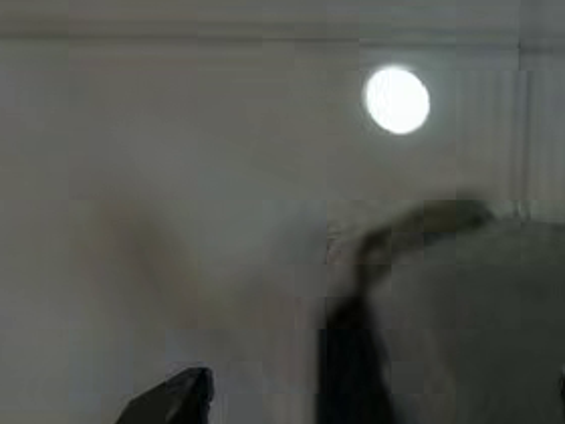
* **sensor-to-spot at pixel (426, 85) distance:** 626 mm
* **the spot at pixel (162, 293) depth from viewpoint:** 639 mm
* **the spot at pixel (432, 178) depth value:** 626 mm
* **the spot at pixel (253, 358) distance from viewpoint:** 631 mm
